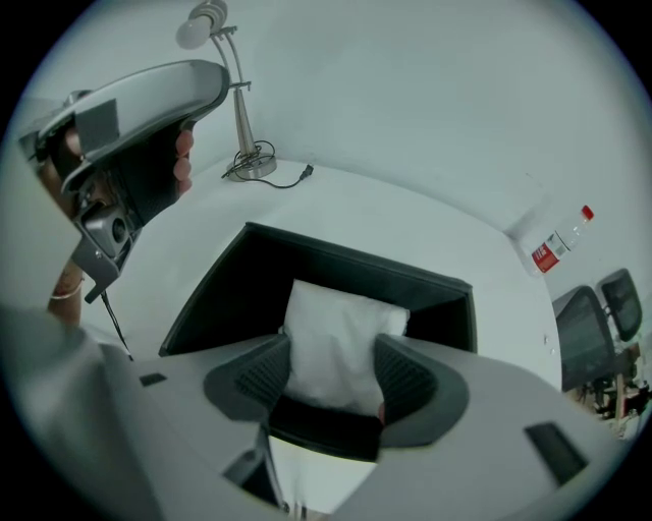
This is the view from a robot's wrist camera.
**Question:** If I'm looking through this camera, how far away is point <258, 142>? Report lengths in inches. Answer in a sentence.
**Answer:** Point <258, 142> sits about 17.8 inches away.

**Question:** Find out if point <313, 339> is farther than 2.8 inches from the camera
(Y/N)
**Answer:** Y

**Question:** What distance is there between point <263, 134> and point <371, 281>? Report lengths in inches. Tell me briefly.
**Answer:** Looks like 24.2 inches.

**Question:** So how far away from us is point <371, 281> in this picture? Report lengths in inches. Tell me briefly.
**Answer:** About 4.5 inches.

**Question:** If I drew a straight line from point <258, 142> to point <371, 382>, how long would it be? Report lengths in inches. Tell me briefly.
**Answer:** Roughly 27.1 inches.

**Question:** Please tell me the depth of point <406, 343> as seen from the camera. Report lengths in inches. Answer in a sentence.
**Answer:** It's about 3.0 inches away.

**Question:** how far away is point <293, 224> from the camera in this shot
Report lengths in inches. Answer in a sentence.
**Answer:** I'd say 10.5 inches.

